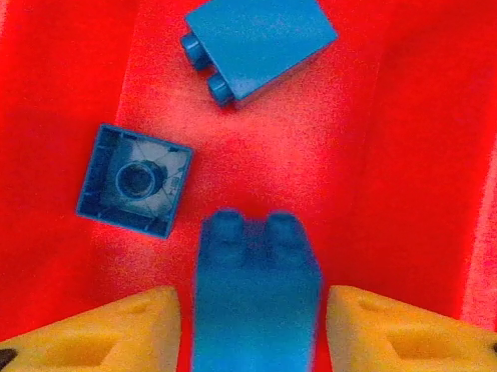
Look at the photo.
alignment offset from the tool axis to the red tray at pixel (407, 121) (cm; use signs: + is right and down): [4.8, -3.0]
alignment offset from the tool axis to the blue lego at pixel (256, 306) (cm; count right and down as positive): [0.0, -0.4]
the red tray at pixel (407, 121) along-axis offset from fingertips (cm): 4.7
